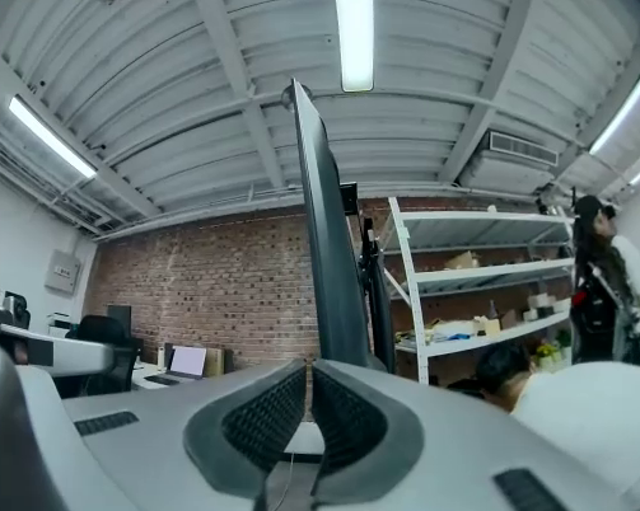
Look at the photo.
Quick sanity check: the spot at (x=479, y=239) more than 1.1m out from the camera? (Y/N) Y
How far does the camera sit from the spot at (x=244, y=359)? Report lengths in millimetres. 1505mm
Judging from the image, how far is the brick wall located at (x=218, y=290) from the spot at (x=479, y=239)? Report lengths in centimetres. 258.9cm
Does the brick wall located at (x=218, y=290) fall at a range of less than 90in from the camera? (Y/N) Y
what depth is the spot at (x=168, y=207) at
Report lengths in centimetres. 239.7cm
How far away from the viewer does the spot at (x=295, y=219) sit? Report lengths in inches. 79.7in
